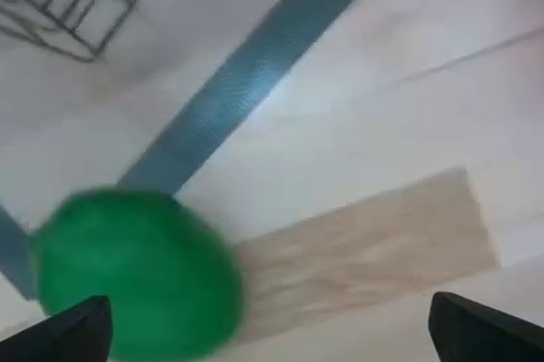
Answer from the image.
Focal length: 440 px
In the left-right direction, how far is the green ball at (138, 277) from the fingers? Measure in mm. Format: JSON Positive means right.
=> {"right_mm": -42}
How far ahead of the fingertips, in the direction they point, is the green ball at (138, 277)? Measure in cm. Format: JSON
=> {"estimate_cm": 4.4}
